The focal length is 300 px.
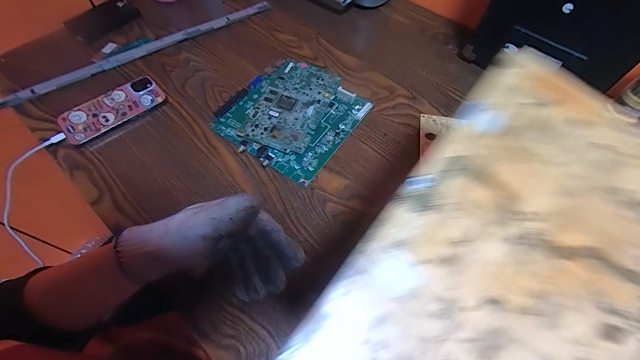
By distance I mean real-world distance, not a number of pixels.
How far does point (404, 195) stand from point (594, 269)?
137mm

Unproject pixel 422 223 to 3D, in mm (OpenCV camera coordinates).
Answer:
(70, 30, 204)

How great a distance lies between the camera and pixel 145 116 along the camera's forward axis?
0.47 m

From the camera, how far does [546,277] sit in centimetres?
19.9

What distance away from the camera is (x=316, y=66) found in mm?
509

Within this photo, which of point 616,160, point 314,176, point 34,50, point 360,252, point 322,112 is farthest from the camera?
point 34,50

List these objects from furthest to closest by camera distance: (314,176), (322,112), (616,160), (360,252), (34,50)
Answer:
1. (34,50)
2. (322,112)
3. (314,176)
4. (616,160)
5. (360,252)

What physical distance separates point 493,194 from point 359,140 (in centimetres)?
25.2

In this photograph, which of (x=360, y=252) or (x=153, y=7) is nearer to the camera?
(x=360, y=252)

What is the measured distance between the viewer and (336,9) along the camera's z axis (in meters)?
0.59

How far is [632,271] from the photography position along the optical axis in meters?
0.20

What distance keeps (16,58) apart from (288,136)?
0.60m

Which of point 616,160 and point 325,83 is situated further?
point 325,83

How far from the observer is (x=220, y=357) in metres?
0.31

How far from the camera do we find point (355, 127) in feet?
1.50

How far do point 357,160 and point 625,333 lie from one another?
12.15 inches

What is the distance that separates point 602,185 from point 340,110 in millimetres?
326

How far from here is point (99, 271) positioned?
0.923 feet

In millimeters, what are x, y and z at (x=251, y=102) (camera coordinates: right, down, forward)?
(-110, -124, 479)

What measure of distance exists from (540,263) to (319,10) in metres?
0.57

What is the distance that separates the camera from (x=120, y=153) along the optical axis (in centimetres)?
45.5

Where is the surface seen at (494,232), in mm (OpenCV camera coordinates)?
(120, 36, 205)
